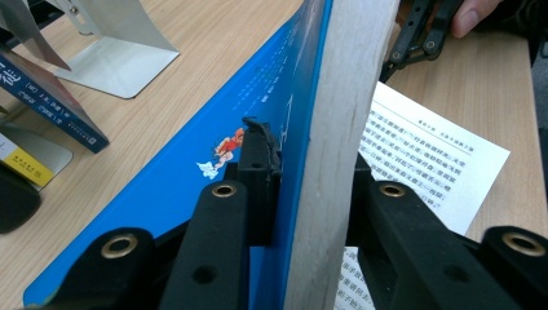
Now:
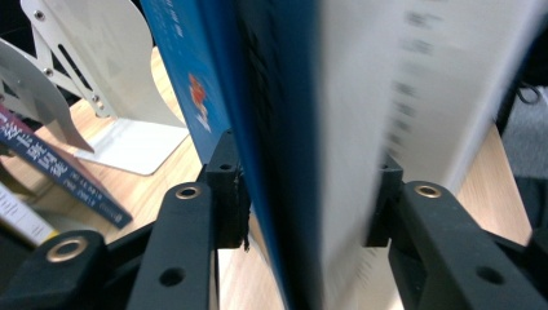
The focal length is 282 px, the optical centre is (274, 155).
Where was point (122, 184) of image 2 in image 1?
[101, 106]
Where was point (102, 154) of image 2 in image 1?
[83, 74]
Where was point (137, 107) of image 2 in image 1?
[120, 24]
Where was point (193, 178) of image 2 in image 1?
[176, 105]
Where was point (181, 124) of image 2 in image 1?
[170, 46]
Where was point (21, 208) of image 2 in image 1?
out of view
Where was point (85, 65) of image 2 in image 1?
out of view
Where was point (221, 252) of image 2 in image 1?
hidden
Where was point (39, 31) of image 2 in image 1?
out of view
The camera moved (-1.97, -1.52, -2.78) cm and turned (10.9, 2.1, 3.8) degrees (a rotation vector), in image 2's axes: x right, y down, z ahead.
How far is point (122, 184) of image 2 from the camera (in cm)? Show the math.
Same point in image 1: (101, 106)
Lens distortion: small
Corrected for the turn = (101, 106) rotated by (-10.9, -2.1, -3.8) degrees = (87, 172)
Shift in x = 87 - 122 = -35 px
Pixels from centre = 87 - 274 = -187 px
Depth = (focal length * move right - pixels from centre * move ahead) / shift = (282 * (-1.97) - (-187) * (-2.78)) / (-35) = (-555.54 - 519.86) / (-35) = -1075.4 / (-35) = 30.7 cm
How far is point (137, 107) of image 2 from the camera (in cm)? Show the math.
Same point in image 1: (120, 24)
Lens distortion: small
Corrected for the turn = (120, 24) rotated by (-10.9, -2.1, -3.8) degrees = (110, 93)
Shift in x = 110 - 137 = -27 px
Pixels from centre = 110 - 274 = -164 px
Depth = (focal length * move right - pixels from centre * move ahead) / shift = (282 * (-1.97) - (-164) * (-2.78)) / (-27) = (-555.54 - 455.92) / (-27) = -1011.46 / (-27) = 37.5 cm
